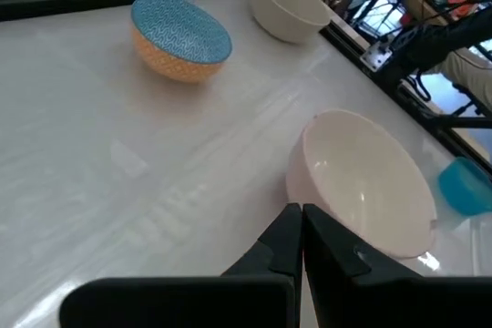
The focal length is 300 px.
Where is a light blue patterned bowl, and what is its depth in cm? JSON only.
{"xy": [181, 37], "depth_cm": 37.9}
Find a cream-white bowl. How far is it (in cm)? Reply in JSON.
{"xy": [292, 18], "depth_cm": 51.0}
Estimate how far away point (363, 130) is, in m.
0.37
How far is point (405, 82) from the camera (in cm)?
69.1
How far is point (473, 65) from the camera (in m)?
1.80
